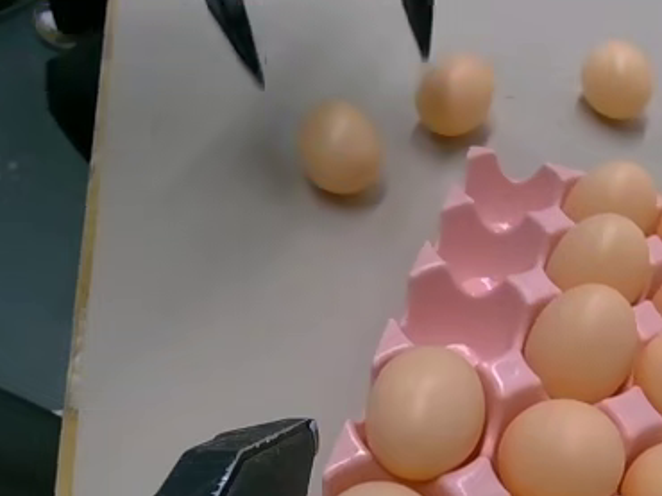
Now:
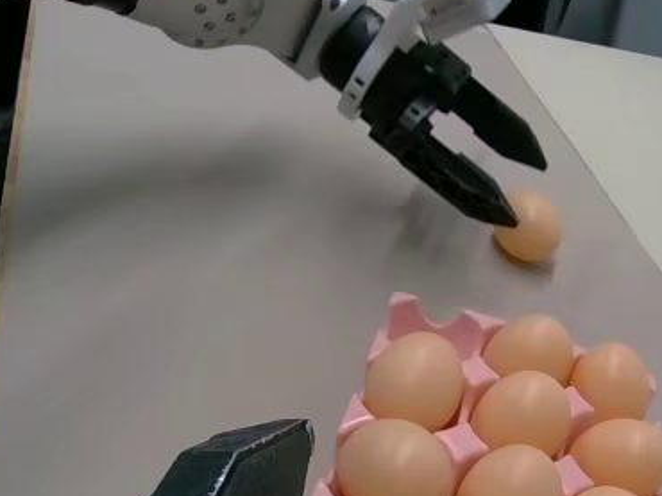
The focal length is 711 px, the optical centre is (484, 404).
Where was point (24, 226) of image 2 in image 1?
[119, 104]
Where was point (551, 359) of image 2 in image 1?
[633, 206]
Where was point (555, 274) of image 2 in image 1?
[647, 133]
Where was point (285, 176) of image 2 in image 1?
[365, 44]
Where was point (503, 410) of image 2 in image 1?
[578, 258]
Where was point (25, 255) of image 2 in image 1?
[121, 130]
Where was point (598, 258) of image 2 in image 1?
out of view
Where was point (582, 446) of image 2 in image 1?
out of view
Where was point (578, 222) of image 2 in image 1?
out of view
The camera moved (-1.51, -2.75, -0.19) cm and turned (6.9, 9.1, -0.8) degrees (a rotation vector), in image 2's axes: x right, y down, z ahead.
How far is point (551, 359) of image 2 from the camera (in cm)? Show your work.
Same point in image 1: (633, 206)
Lens distortion: small
Without the rotation = (633, 206) rotated by (-6.9, -9.1, 0.8) degrees = (518, 300)
Shift in y = 300 - 359 = -59 px
Pixels from centre = 300 - 404 = -104 px
Depth = (focal length · move down - pixels from centre · move ahead) / shift = (711 · (-2.75) - (-104) · (-0.19)) / (-59) = (-1955.25 - 19.76) / (-59) = -1975.01 / (-59) = 33.5 cm
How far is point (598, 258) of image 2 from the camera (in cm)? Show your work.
Same point in image 1: out of view, so can't triangulate
Depth by eye ≈ 47.3 cm
